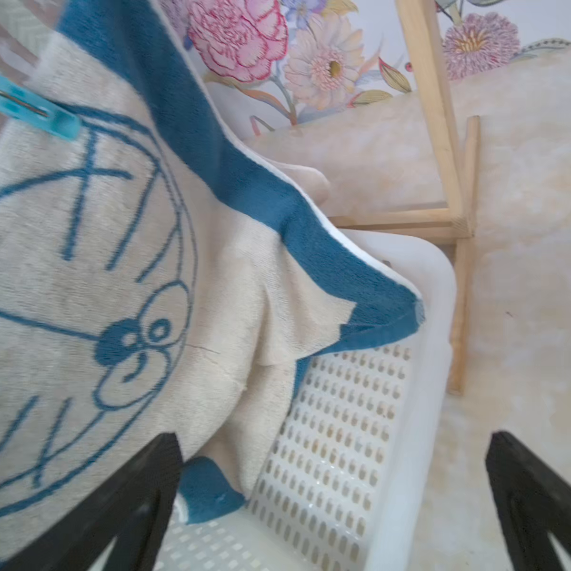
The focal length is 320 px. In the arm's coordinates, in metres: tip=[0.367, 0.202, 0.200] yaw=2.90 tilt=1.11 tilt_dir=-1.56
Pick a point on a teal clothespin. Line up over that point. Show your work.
Teal clothespin: at (24, 100)
Going straight down, the gripper lands at: (406, 474)
Error right in the picture ≈ -0.126 m
Error up in the picture ≈ 0.138 m
Picture right, in the arm's axes = (cos(yaw), sin(yaw)) = (cos(2.90), sin(2.90)) = (-0.971, 0.239)
Picture up, in the arm's axes = (-sin(yaw), cos(yaw)) = (-0.239, -0.971)
Move = error right × picture right + error up × picture up = -0.126 × (-0.971, 0.239) + 0.138 × (-0.239, -0.971) = (0.089, -0.164) m
Target = tip + move = (0.367, 0.202) + (0.089, -0.164) = (0.456, 0.038) m
Length of the move = √(0.089² + (-0.164)²) = 0.187 m
Lined up before the move (within 0.02 m)? 0.187 ≥ 0.02, so no
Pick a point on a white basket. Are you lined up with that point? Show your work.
White basket: at (328, 515)
Going straight down, the gripper lands at: (406, 474)
Error right in the picture ≈ -0.094 m
Error up in the picture ≈ -0.019 m
Picture right, in the arm's axes = (cos(yaw), sin(yaw)) = (cos(2.90), sin(2.90)) = (-0.971, 0.239)
Picture up, in the arm's axes = (-sin(yaw), cos(yaw)) = (-0.239, -0.971)
Move = error right × picture right + error up × picture up = -0.094 × (-0.971, 0.239) + (-0.019) × (-0.239, -0.971) = (0.096, -0.004) m
Target = tip + move = (0.367, 0.202) + (0.096, -0.004) = (0.463, 0.198) m
Length of the move = √(0.096² + (-0.004)²) = 0.096 m
Lined up (within 0.02 m)? 0.096 ≥ 0.02, so no
